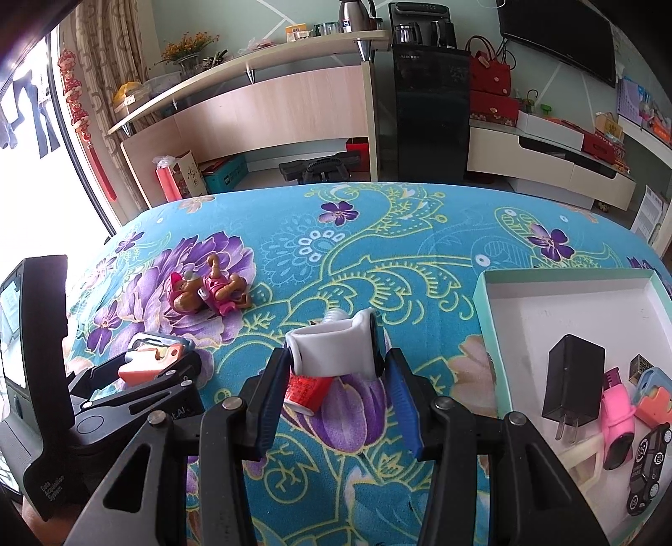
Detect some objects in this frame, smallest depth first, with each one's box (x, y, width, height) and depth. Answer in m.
1. red cup: [284, 371, 49, 45], 0.139 m
2. red handbag: [470, 90, 49, 36], 0.874 m

